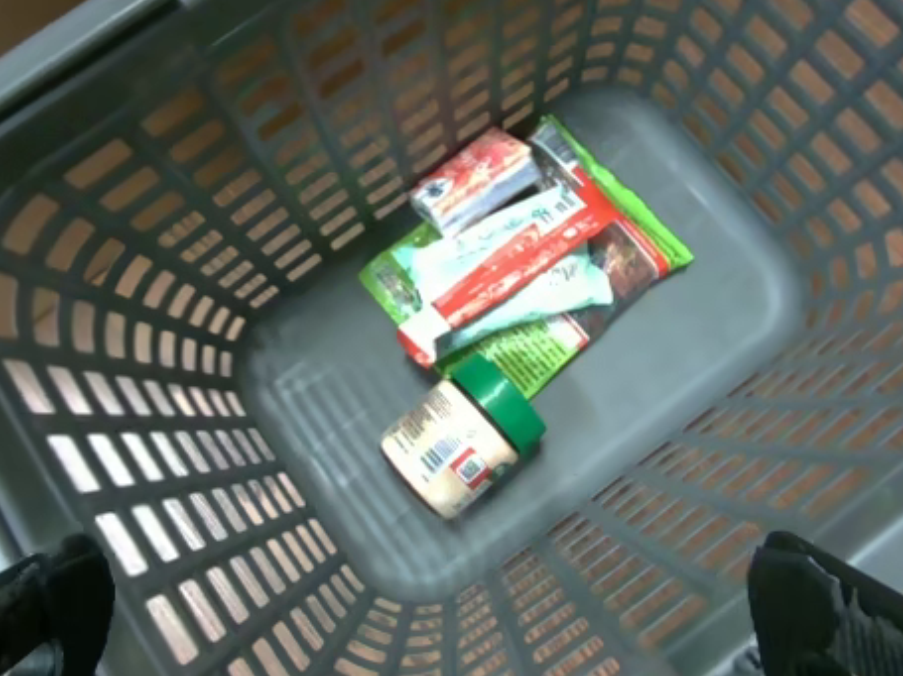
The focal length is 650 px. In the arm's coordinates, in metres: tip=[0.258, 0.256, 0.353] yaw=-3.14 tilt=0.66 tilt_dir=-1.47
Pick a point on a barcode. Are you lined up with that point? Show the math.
Barcode: pixel (439, 454)
Spot straight below the gripper: (468, 495)
Error right in the picture ~ -0.016 m
Error up in the picture ~ 0.022 m
Picture right, in the arm's axes = (cos(yaw), sin(yaw)) = (cos(-3.14), sin(-3.14)) = (-1.000, -0.002)
Picture up, in the arm's axes = (-sin(yaw), cos(yaw)) = (0.002, -1.000)
Move = error right * picture right + error up * picture up = -0.016 * (-1.000, -0.002) + 0.022 * (0.002, -1.000) = (0.016, -0.022) m
Goal = tip + move = (0.258, 0.256) + (0.016, -0.022) = (0.274, 0.234) m
Distance to move = sqrt(0.016**2 + (-0.022)**2) = 0.027 m
Lined up (within 0.02 m)? 0.027 >= 0.02, so no
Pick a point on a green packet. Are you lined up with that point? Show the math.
Green packet: pixel (638, 250)
Spot straight below the gripper: (468, 495)
Error right in the picture ~ 0.110 m
Error up in the picture ~ 0.157 m
Picture right, in the arm's axes = (cos(yaw), sin(yaw)) = (cos(-3.14), sin(-3.14)) = (-1.000, -0.002)
Picture up, in the arm's axes = (-sin(yaw), cos(yaw)) = (0.002, -1.000)
Move = error right * picture right + error up * picture up = 0.110 * (-1.000, -0.002) + 0.157 * (0.002, -1.000) = (-0.110, -0.157) m
Goal = tip + move = (0.258, 0.256) + (-0.110, -0.157) = (0.148, 0.099) m
Distance to move = sqrt((-0.110)**2 + (-0.157)**2) = 0.192 m
Lined up (within 0.02 m)? 0.192 >= 0.02, so no
